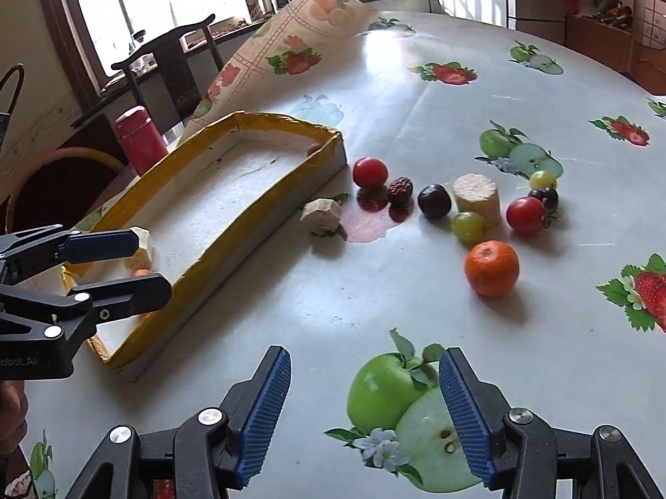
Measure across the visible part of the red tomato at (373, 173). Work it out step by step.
True size ≈ 3.2 cm
Edge pixels: (352, 173), (388, 173)
Size in the image = 388 - 352 = 36 px
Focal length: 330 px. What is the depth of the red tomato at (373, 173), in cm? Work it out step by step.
Distance = focal length × true size / size in the image = 330 × 3.2 / 36 = 29.3 cm
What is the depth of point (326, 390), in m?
0.173
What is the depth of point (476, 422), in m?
0.075
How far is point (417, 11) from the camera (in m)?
1.363
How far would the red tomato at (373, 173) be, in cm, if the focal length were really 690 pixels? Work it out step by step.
Distance = focal length × true size / size in the image = 690 × 3.2 / 36 = 61.3 cm
